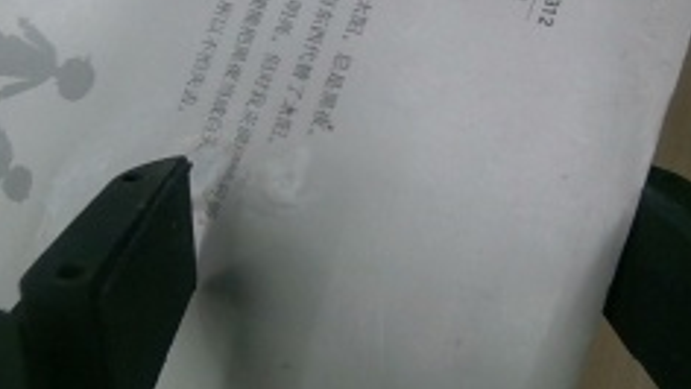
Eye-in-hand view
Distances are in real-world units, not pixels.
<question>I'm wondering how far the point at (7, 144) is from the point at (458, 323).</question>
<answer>91 mm</answer>
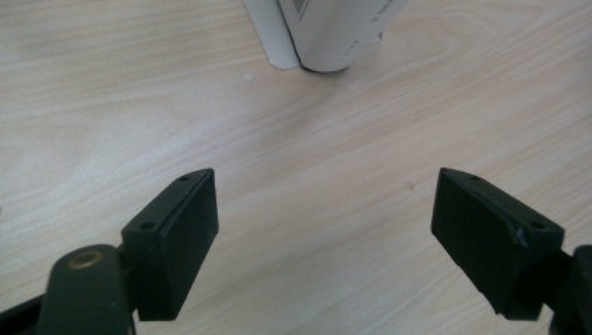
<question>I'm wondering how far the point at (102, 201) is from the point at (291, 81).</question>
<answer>128 mm</answer>
